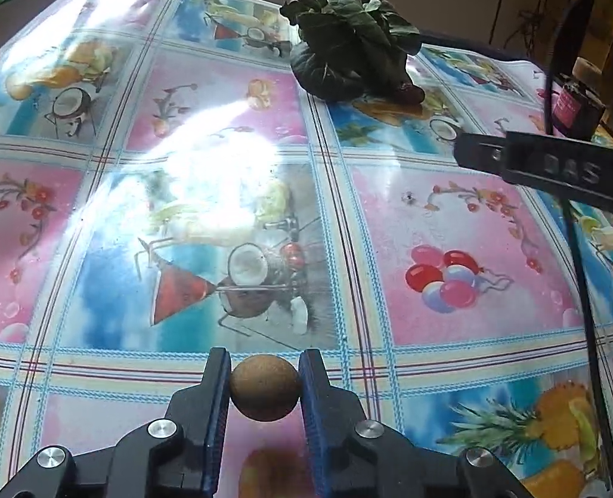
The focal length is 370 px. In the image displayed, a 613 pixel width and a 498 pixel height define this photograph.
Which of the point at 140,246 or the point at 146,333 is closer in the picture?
the point at 146,333

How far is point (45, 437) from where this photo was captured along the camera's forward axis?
0.353ft

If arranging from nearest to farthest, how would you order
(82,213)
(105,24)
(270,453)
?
1. (270,453)
2. (82,213)
3. (105,24)

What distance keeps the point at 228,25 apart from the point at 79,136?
0.696ft

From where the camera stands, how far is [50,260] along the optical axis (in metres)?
0.165

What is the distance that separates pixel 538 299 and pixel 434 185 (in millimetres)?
97

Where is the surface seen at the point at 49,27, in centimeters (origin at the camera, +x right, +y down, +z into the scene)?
(-24.2, -22.8, 24.7)

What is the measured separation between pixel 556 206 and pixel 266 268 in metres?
0.226

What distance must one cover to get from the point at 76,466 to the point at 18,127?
0.246 metres

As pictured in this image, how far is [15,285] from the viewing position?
15.2 cm

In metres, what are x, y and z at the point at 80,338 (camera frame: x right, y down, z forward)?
(-0.101, 0.040, 0.139)

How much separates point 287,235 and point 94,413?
0.125 metres

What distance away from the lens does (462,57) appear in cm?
43.2

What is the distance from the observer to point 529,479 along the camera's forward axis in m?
0.115

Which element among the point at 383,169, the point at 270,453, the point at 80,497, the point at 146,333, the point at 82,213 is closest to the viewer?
the point at 80,497

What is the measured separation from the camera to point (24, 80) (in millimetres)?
209

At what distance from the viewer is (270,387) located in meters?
0.103

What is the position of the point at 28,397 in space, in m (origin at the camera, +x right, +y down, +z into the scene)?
(-0.120, 0.064, 0.117)

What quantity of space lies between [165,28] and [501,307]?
0.358 metres

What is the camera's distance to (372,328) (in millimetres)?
157

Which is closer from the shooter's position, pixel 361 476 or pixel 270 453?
pixel 361 476

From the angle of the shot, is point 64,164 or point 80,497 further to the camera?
point 64,164

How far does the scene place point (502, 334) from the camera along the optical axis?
161 millimetres
